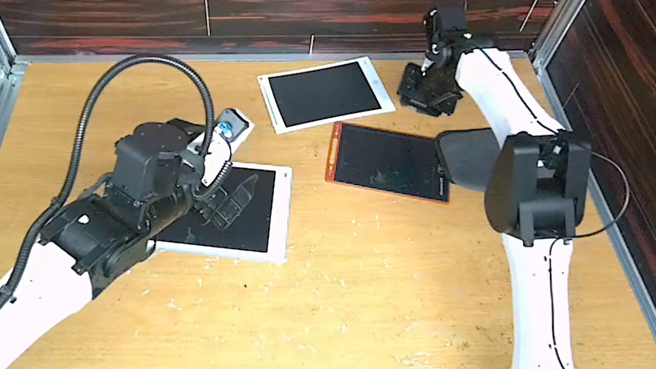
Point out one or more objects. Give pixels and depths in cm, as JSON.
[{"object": "red drawing tablet", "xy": [364, 158], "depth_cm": 107.3}]
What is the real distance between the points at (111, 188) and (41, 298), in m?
0.125
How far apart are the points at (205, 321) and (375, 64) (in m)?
0.638
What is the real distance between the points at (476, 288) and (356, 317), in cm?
20.7
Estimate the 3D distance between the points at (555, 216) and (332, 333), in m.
0.378
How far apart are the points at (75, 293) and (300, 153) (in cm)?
62.3
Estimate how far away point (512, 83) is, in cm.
72.0
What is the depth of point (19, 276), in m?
0.485
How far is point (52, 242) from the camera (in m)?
0.519
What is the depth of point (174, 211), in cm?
61.7
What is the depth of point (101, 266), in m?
0.520
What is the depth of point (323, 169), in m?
1.046
